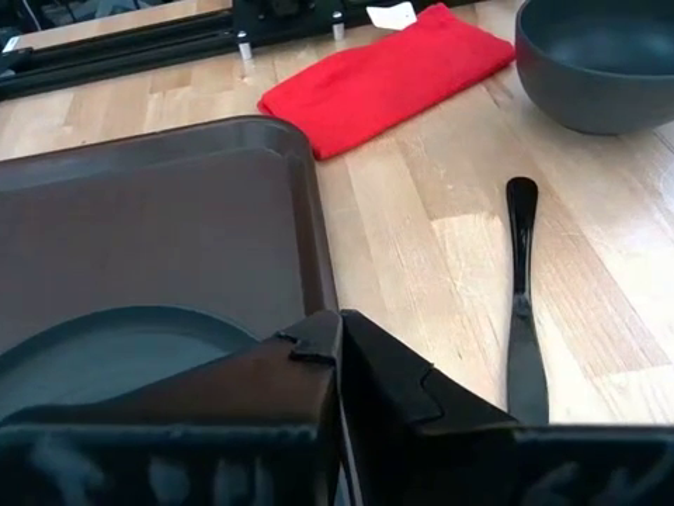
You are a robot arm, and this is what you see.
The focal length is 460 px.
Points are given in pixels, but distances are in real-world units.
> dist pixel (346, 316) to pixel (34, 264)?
33.7 cm
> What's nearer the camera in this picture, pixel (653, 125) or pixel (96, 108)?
pixel (653, 125)
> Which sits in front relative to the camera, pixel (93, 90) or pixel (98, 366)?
pixel (98, 366)
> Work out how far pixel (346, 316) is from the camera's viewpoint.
10.0 cm
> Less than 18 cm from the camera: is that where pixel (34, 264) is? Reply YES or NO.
NO
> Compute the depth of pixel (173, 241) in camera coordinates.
34.0 cm
